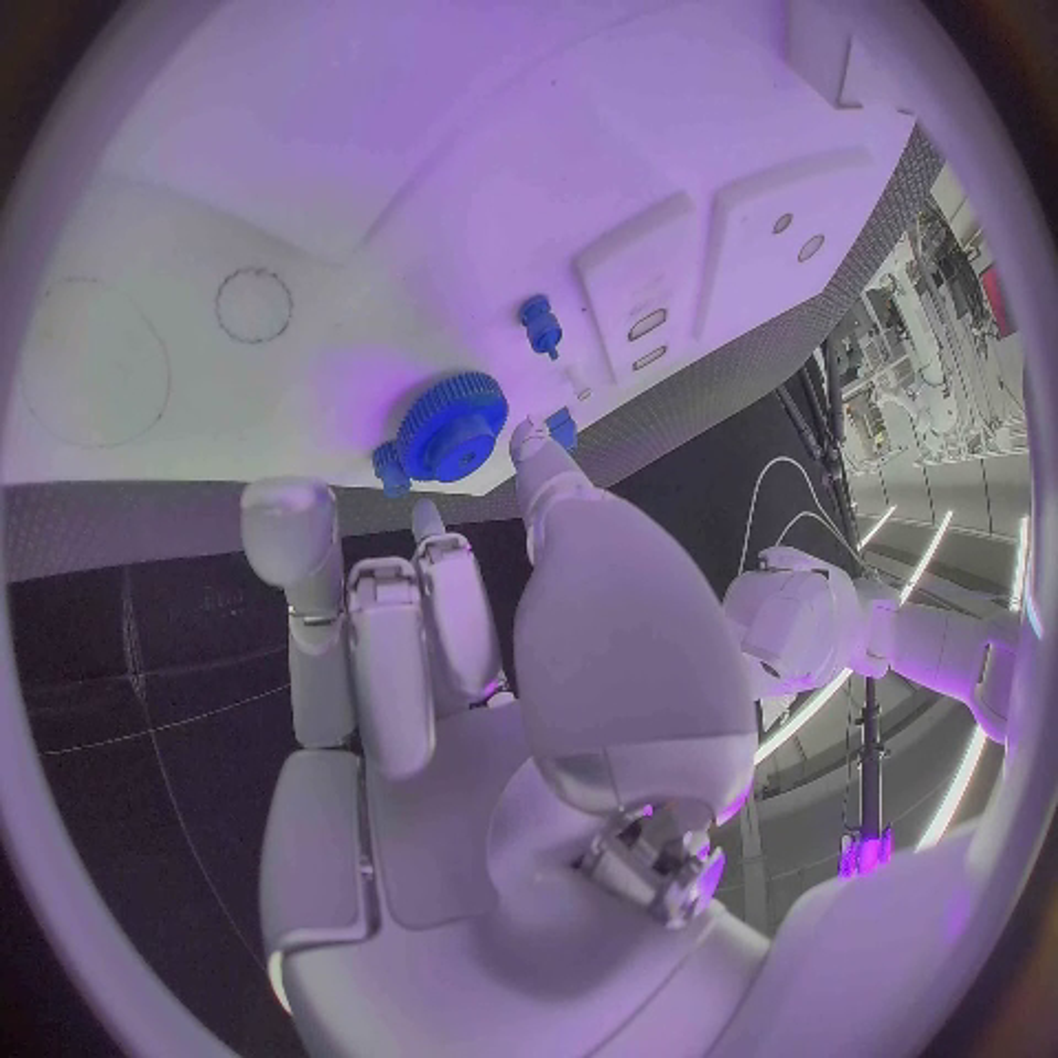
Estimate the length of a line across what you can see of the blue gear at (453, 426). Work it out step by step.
Physical size ≈ 5.8 cm
Opposite edges: (408, 472), (497, 383)
Size in pixels = √((497 - 408)² + (472 - 383)²) = 126 px
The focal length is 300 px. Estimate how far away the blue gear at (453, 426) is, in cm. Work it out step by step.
Distance = focal length · physical size / size in pixels = 300 · 5.8 / 126 = 13.8 cm
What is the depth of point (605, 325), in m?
0.127
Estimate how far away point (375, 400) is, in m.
0.119
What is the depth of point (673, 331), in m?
0.153
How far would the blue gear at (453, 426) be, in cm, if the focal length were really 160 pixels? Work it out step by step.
Distance = focal length · physical size / size in pixels = 160 · 5.8 / 126 = 7.4 cm
